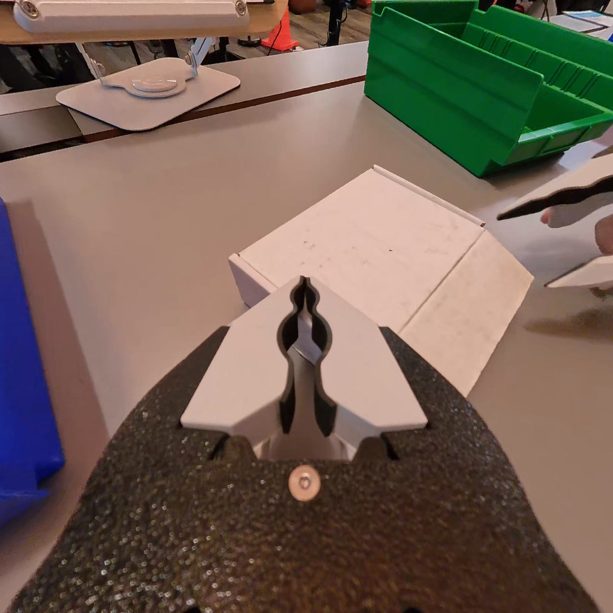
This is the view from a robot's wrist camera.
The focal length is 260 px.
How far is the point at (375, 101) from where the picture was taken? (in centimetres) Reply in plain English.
Measured from the camera, the point at (375, 101) is 42.4 centimetres away.
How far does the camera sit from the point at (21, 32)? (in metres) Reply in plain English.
The z-distance from the camera to the point at (21, 32) is 0.232 metres.
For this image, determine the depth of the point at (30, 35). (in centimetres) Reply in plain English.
The point at (30, 35) has a depth from the camera of 23.5 centimetres.
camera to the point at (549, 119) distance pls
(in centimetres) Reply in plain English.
From the viewpoint of this photo, the point at (549, 119) is 37.8 centimetres away.
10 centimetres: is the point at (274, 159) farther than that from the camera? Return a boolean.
true
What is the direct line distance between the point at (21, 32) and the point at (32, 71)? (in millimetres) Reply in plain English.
Measured point to point, the point at (21, 32) and the point at (32, 71) are 2196 millimetres apart.
